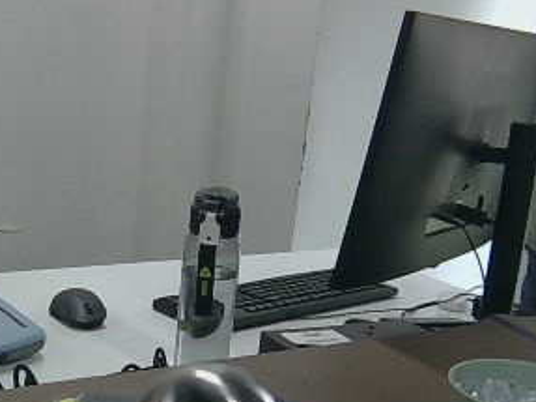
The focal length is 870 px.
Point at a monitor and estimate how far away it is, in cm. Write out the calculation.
Location: (452, 152)
Opposite edges: (426, 267), (475, 23)
Size in pixels = √((475 − 426)² + (267 − 23)²) = 249 px
Physical size ≈ 31.7 cm
Depth = focal length × physical size / size in pixels = 870 × 31.7 / 249 = 110.8 cm
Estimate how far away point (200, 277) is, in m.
1.029
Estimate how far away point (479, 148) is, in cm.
116.4
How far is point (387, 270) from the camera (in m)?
1.092
